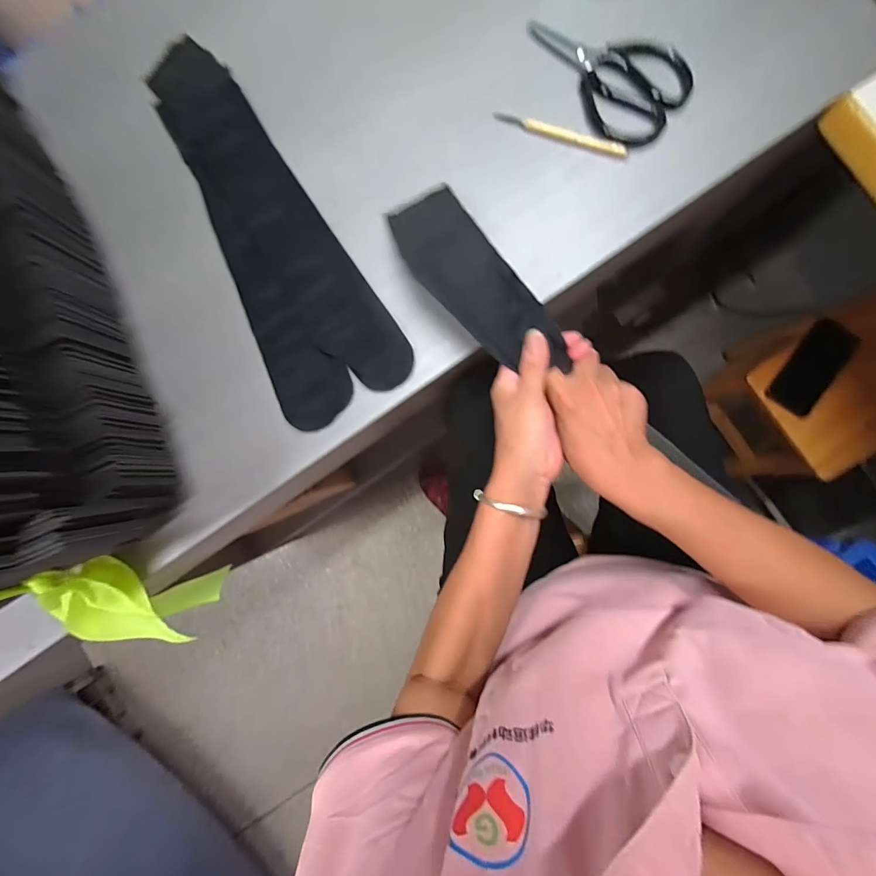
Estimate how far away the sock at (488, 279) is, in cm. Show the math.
Edges: (425, 194), (566, 372)
Physical size across the line of sight ≈ 21.4 cm
Size in pixels = √((566 − 425)² + (372 − 194)²) = 227 px
Focal length ≈ 400 px
Distance from the camera = focal length × physical size / size in pixels = 400 × 21.4 / 227 = 37.7 cm
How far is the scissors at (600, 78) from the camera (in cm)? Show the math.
Edges: (529, 36), (688, 65)
Physical size across the line of sight ≈ 17.2 cm
Size in pixels = √((688 − 529)² + (65 − 36)²) = 162 px
Distance from the camera = focal length × physical size / size in pixels = 400 × 17.2 / 162 = 42.5 cm
